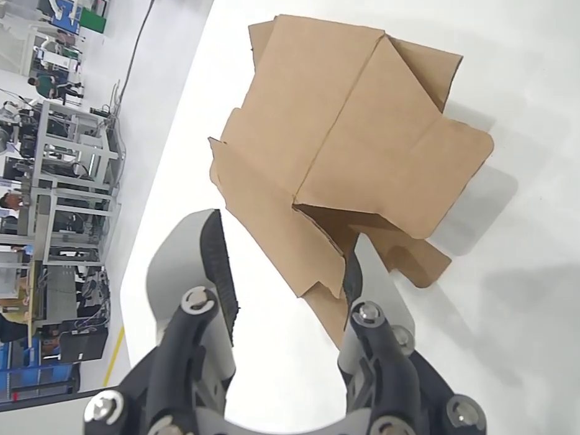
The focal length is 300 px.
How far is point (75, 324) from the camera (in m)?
3.191
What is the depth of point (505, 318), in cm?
11.5
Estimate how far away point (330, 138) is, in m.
0.128
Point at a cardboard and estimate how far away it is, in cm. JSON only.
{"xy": [340, 142], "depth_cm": 12.5}
